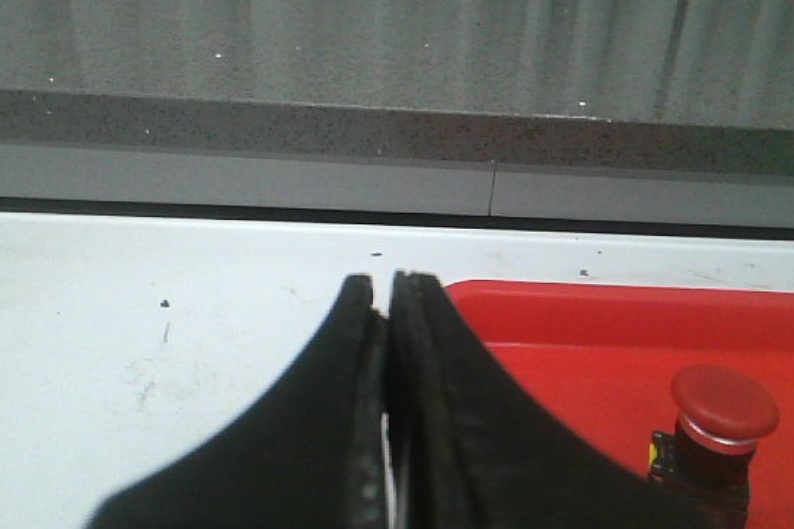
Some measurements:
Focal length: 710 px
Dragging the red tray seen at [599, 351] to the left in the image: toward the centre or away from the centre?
toward the centre
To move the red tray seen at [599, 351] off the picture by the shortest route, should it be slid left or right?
right
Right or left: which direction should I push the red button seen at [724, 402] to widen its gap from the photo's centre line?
right
